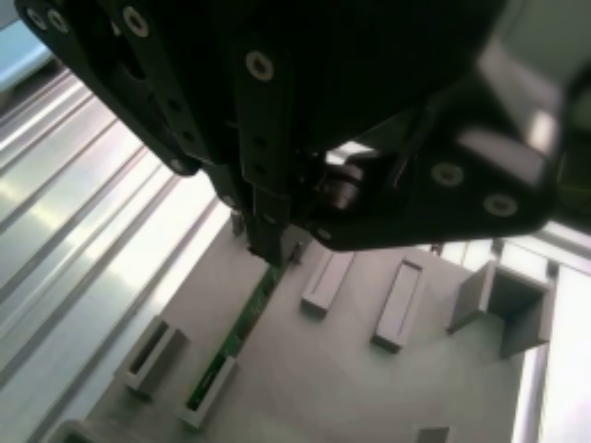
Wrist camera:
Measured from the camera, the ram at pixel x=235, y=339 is 20.1cm away.
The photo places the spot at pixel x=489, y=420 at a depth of 19.9cm.
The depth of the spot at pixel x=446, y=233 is 8.9cm.
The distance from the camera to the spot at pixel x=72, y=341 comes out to 21.8cm.
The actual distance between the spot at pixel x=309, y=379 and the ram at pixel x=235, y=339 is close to 4.8cm.
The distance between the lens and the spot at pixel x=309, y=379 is 20.6cm.
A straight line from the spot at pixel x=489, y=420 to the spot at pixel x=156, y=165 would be 28.2cm long.
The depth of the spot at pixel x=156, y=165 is 29.0cm.
